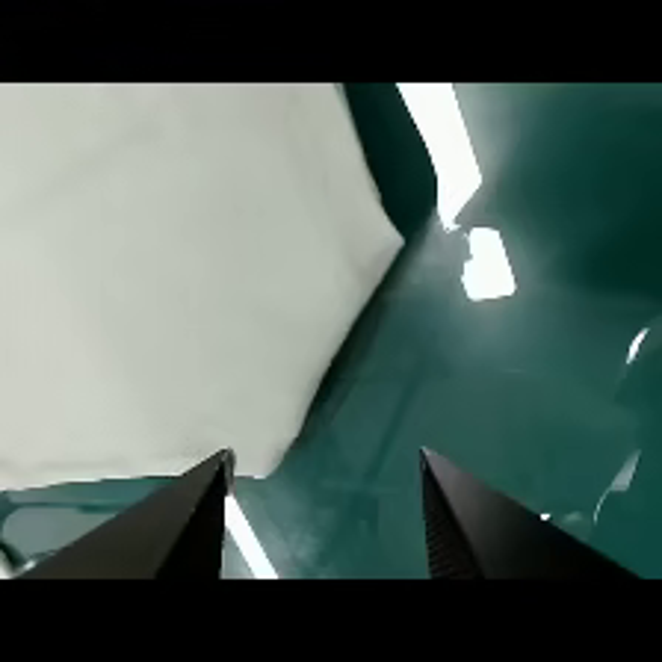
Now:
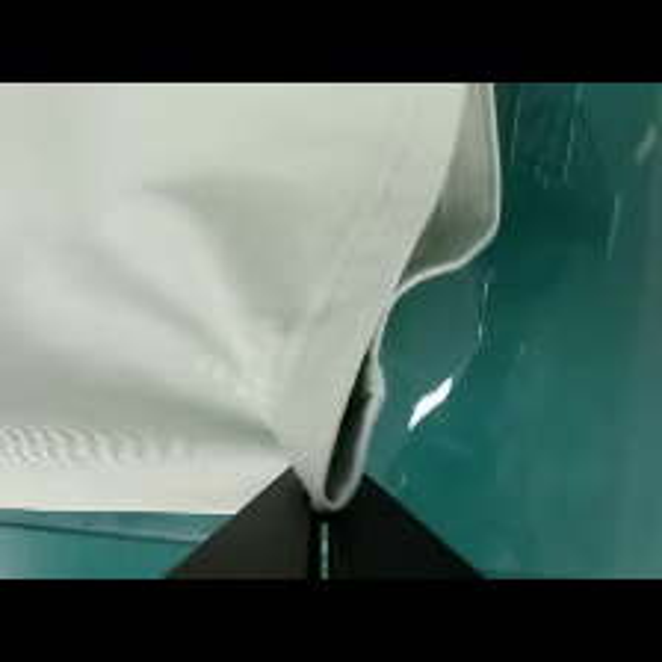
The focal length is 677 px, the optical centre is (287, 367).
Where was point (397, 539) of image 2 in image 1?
on the gripper
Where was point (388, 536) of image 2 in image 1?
on the gripper
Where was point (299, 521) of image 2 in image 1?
on the gripper
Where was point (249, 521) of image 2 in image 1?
on the gripper
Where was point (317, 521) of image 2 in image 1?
on the gripper
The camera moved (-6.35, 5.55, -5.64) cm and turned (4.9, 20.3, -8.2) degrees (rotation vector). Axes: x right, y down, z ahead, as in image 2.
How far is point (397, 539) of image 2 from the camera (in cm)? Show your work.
Match in image 1: it moves with the camera, so can't triangulate
Depth: about 11.8 cm
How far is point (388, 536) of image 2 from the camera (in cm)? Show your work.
Match in image 1: it moves with the camera, so can't triangulate
Depth: about 11.9 cm
